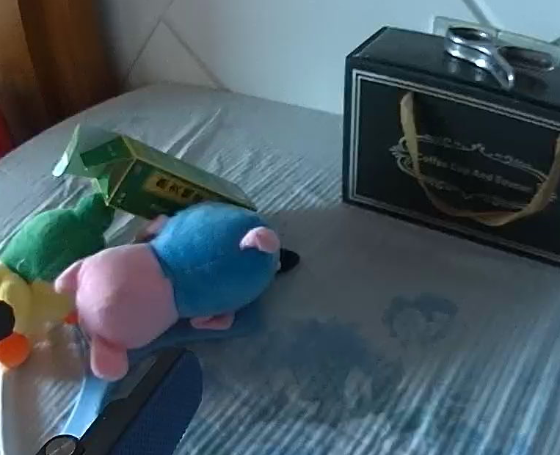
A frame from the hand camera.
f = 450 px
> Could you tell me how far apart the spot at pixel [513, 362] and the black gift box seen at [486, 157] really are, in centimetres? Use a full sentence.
The vector from the spot at pixel [513, 362] to the black gift box seen at [486, 157] has a length of 18.6 cm.
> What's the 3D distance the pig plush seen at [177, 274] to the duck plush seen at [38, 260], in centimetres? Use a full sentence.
From the pig plush seen at [177, 274] to the duck plush seen at [38, 260] it is 12.9 cm.
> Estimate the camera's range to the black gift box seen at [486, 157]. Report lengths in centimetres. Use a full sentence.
The black gift box seen at [486, 157] sits 37.1 cm from the camera.
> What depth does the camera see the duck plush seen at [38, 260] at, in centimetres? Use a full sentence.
From where the picture was taken, the duck plush seen at [38, 260] is about 34.1 cm away.
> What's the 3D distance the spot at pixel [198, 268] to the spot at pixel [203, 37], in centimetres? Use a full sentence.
The straight-line distance between the spot at pixel [198, 268] and the spot at pixel [203, 37] is 49.9 cm.
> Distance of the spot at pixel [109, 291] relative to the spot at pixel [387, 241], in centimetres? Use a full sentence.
A string stretched from the spot at pixel [387, 241] to the spot at pixel [109, 291] would measure 28.0 cm.
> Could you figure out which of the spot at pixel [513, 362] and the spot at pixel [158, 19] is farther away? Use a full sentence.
Of the spot at pixel [513, 362] and the spot at pixel [158, 19], the camera is farther from the spot at pixel [158, 19].
